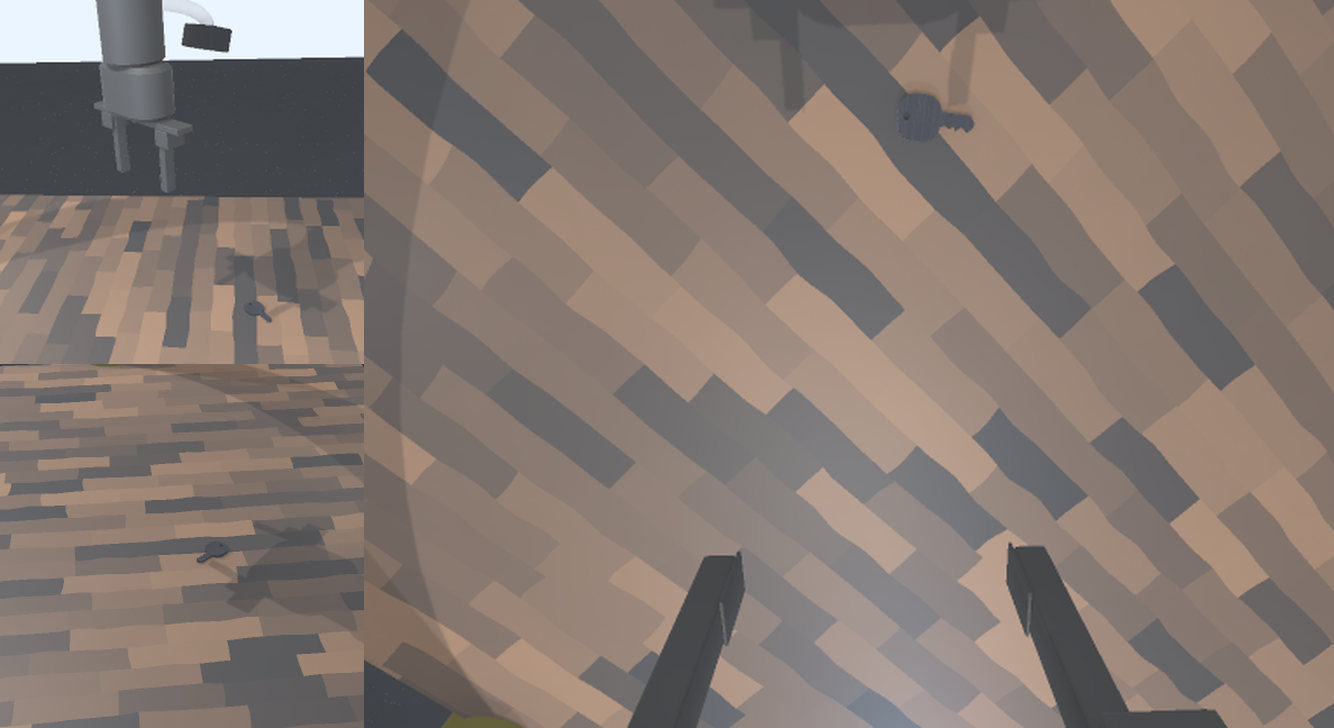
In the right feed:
**Question:** depth from camera for the key
**Answer:** The depth at the key is 30 cm.

**Question:** Lining up with the key — what's the left/right and up/down move for the gripper?
**Answer:** Centering the claw on the key means moving it 3 cm to the right and 13 cm up.

